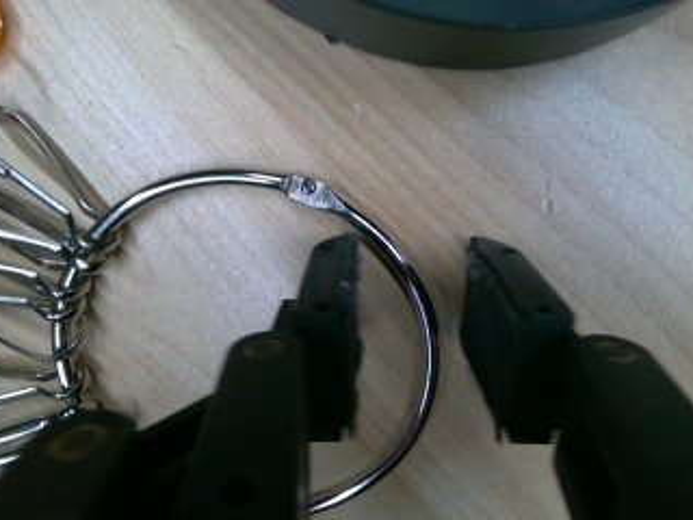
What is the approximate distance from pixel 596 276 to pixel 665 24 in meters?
0.06

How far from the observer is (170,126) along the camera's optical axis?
0.11 meters

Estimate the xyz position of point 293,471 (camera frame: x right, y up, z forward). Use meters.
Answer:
(-0.006, -0.023, 0.050)

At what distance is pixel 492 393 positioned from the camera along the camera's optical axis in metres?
0.08

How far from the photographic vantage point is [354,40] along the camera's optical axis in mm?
100

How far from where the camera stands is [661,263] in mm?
110

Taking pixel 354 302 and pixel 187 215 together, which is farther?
pixel 187 215

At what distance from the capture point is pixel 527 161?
0.354 ft

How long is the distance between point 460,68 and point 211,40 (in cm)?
5.6

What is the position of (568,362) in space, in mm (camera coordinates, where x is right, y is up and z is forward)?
(33, -15, 68)

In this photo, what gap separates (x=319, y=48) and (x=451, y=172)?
0.04 meters

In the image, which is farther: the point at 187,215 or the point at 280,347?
the point at 187,215

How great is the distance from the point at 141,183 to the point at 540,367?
96mm

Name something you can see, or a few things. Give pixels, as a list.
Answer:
- shiny steel key ring (349, 217)

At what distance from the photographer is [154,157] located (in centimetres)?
11.3

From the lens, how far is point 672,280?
11.1 cm

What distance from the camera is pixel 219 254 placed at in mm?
116
